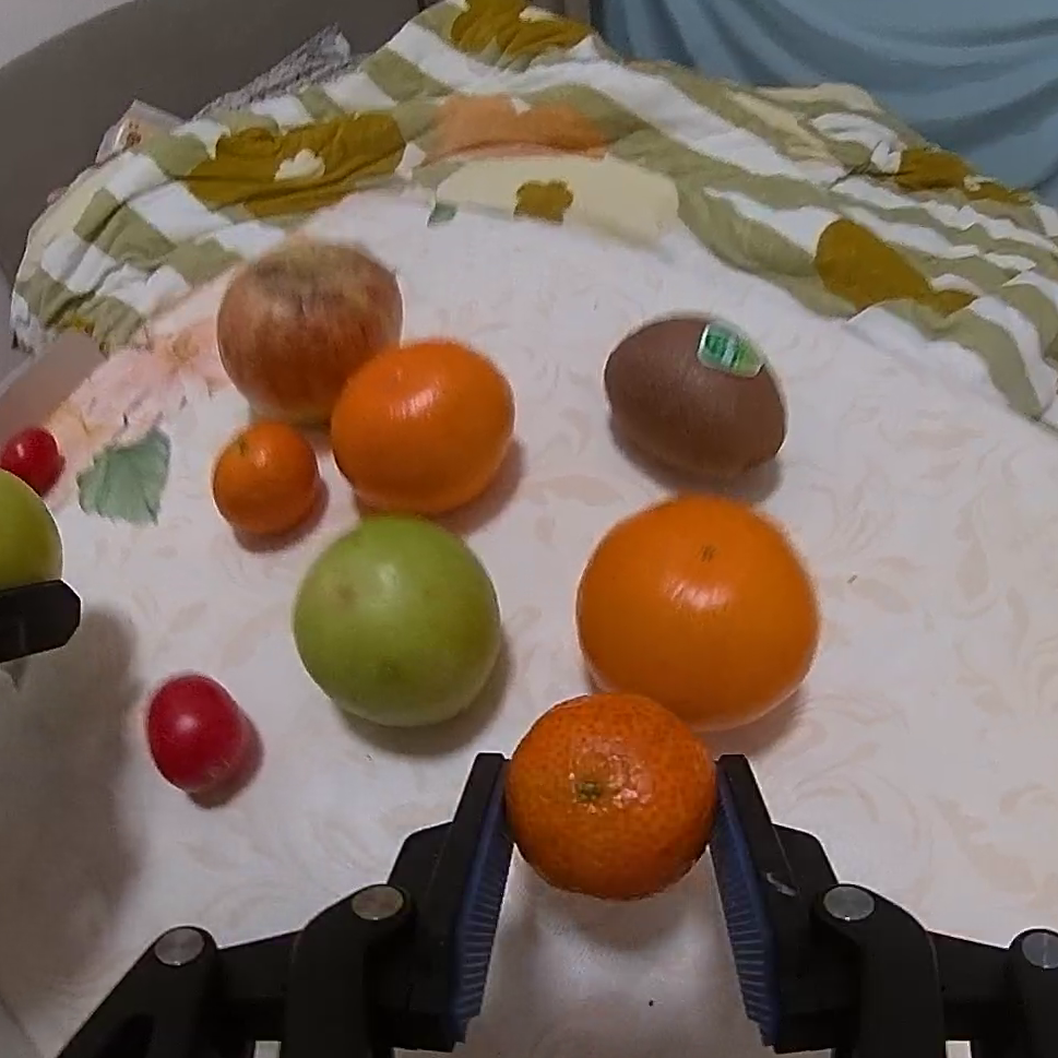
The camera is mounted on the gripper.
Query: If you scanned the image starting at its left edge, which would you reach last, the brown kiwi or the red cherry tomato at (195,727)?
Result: The brown kiwi.
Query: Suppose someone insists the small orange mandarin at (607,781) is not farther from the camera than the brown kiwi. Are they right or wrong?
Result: Right.
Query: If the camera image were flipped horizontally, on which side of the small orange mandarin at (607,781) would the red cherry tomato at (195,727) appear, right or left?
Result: Right.
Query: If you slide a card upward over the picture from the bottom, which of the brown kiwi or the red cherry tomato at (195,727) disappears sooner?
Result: The red cherry tomato.
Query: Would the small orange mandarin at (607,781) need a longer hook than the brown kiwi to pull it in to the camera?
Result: No.
